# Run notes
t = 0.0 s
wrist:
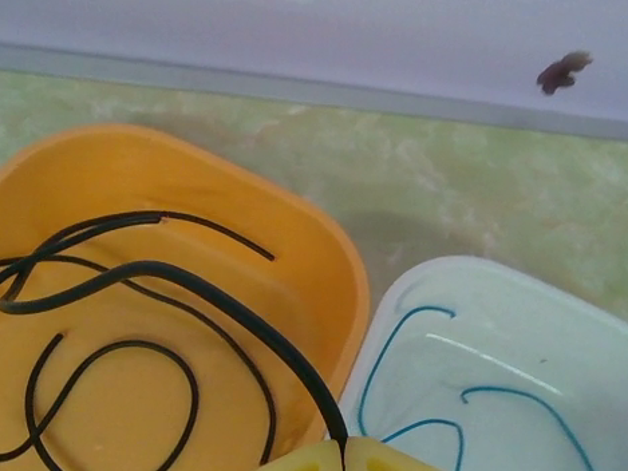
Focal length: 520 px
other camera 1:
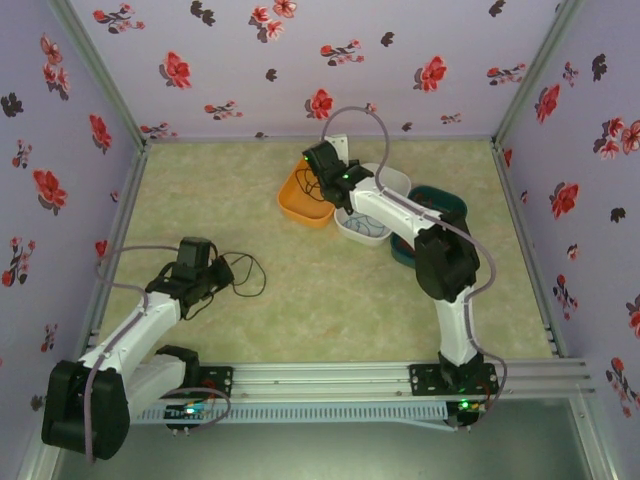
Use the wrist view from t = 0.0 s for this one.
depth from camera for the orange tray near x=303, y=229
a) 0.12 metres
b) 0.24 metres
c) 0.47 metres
b
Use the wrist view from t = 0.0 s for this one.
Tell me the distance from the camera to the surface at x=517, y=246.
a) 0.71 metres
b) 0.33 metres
b
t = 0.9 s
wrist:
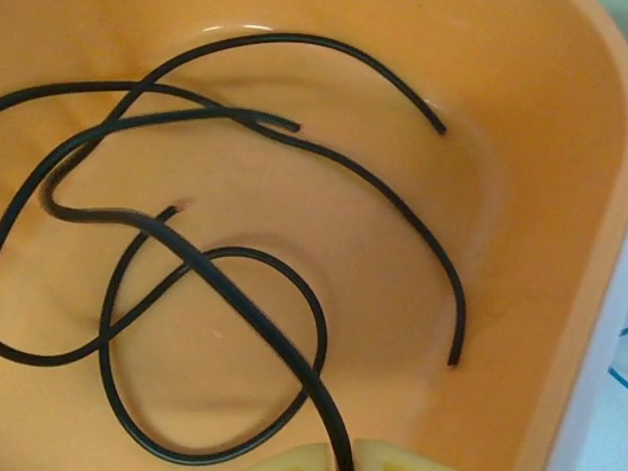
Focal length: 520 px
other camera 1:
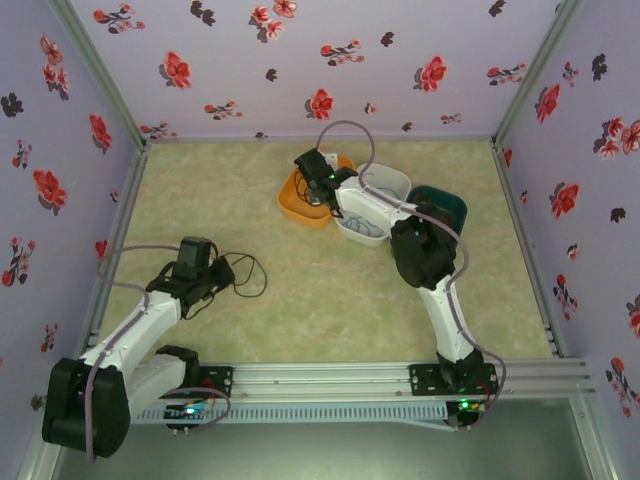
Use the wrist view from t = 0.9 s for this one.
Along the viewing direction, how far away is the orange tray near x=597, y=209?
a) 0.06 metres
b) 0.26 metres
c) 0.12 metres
c
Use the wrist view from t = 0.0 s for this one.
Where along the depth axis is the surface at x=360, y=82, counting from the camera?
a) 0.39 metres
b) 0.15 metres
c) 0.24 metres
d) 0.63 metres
a
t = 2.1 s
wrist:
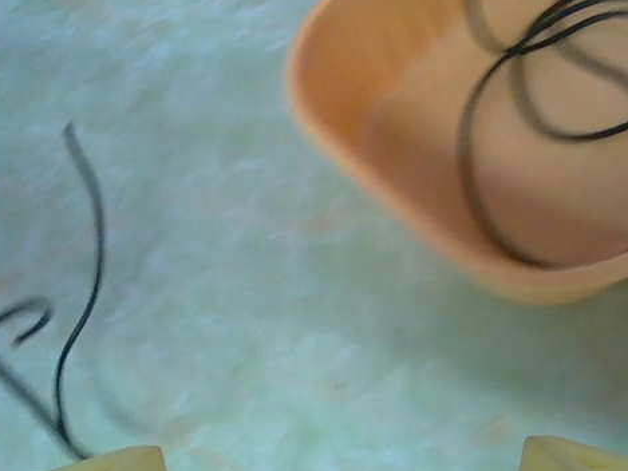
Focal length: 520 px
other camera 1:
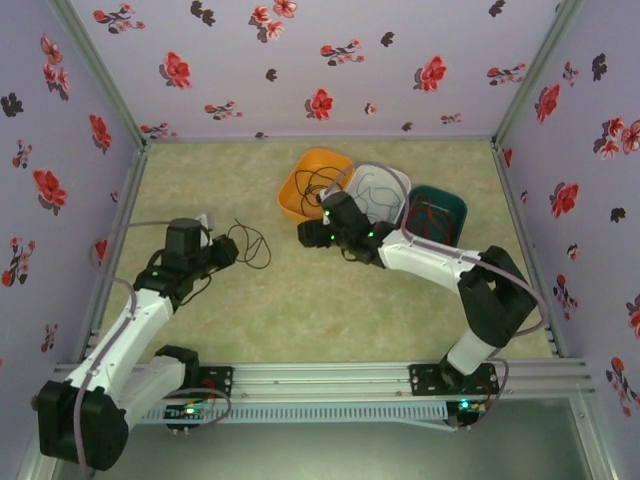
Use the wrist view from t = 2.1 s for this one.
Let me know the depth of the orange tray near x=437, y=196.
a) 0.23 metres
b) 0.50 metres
a
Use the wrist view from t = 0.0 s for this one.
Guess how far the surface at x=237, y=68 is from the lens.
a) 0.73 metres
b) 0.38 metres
b
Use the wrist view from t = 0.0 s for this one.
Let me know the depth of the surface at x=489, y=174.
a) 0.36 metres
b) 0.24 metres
a
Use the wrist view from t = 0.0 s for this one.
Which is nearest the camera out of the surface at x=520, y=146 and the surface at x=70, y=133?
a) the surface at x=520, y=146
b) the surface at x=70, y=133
b
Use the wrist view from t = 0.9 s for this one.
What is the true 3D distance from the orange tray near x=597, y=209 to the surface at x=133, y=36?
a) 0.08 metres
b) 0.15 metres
b
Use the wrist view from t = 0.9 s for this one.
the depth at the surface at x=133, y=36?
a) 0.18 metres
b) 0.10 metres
a
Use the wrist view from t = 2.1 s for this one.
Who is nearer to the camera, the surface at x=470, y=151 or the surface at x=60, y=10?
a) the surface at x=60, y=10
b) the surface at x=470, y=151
b
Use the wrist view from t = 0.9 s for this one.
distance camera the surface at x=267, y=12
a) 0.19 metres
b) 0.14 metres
a
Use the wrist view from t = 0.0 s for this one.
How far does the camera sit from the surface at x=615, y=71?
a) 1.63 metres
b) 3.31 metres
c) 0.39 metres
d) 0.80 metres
c
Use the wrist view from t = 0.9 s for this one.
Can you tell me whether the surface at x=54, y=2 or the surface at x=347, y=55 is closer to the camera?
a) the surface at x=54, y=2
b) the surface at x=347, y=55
a
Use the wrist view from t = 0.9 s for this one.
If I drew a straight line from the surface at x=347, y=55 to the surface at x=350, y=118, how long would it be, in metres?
0.02 metres
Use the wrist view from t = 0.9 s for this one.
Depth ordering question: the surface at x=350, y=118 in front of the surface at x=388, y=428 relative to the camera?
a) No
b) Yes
a
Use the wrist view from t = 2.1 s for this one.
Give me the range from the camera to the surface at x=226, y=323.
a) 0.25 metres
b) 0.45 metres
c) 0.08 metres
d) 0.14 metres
a
